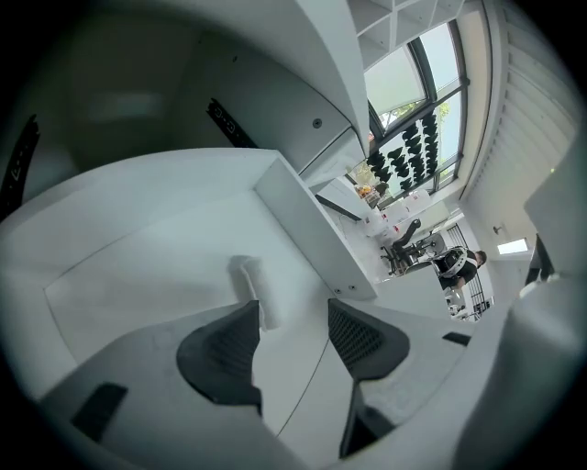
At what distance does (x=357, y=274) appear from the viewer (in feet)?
0.707

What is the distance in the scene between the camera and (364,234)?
246.4 centimetres

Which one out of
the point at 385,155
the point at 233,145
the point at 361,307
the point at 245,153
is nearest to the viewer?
the point at 361,307

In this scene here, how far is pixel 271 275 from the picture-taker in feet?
0.630

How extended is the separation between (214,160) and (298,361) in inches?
10.47

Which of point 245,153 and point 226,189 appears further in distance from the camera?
point 226,189

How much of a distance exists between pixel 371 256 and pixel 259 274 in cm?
257.4

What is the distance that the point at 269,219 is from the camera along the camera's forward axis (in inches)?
9.23

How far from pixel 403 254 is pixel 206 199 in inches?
143.64

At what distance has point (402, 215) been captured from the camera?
2098 mm

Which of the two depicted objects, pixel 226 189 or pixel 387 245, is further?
pixel 387 245

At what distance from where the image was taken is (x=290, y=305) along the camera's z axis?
18.9 cm

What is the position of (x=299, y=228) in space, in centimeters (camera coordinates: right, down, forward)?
(0.8, -1.0, 23.1)

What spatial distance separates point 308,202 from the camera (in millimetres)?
205

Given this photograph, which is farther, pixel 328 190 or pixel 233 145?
pixel 328 190

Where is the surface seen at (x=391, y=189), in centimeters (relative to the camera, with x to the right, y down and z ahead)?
(188.8, -87.3, 232.0)

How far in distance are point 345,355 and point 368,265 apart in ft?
7.580

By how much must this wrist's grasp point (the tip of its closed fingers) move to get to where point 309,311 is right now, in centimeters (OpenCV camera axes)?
(1.6, 7.1, 9.5)

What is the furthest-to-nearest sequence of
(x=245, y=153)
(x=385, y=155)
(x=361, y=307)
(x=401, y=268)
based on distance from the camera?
(x=401, y=268) > (x=385, y=155) > (x=245, y=153) > (x=361, y=307)

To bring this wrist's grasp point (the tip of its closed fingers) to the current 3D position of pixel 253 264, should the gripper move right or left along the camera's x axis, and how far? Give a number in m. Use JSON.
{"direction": "left", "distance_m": 0.054}

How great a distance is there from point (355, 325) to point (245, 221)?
18.8 centimetres

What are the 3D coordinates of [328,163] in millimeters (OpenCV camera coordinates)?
(59, -122, 221)

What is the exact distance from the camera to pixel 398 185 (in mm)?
2242

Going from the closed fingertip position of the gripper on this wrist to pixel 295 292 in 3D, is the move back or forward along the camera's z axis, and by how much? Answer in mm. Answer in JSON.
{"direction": "forward", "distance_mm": 96}

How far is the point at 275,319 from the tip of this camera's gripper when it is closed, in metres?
0.056

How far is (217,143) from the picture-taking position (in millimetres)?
240

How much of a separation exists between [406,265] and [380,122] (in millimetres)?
3051
